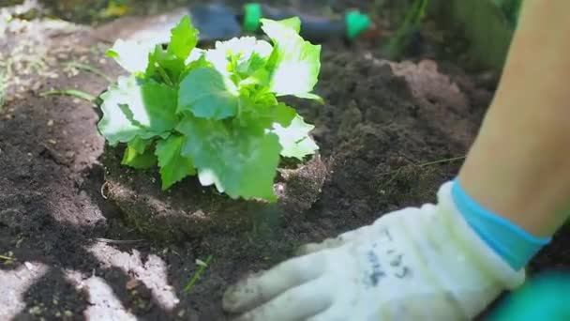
(1) How long does the green leaf at 232,157 measure from end to end? Report lengths in mm.
Solution: 85
(2) Give me the range from the camera to the green leaf at 232,157. Report lengths in mm.
Solution: 844
